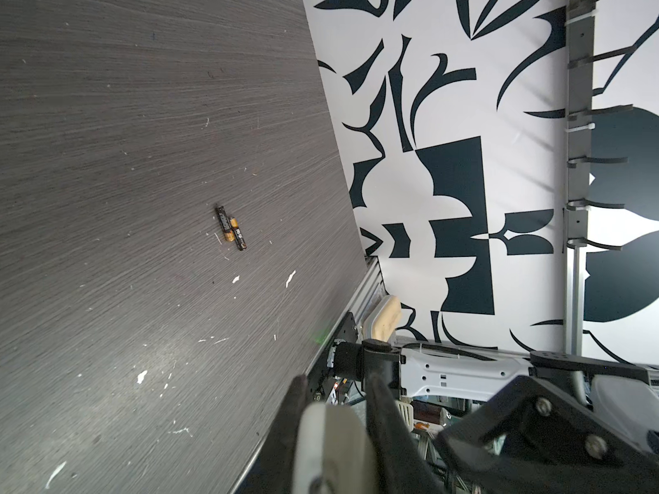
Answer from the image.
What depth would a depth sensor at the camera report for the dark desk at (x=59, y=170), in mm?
The depth is 229 millimetres.
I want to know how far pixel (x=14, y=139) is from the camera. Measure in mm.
Maybe 208 millimetres.
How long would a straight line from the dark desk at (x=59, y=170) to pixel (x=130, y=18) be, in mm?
Straight line: 163 millimetres.
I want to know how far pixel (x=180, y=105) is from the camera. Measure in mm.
316 millimetres from the camera.
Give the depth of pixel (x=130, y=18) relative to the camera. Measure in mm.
I'd estimate 274 millimetres.
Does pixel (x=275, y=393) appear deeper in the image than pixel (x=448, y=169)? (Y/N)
N
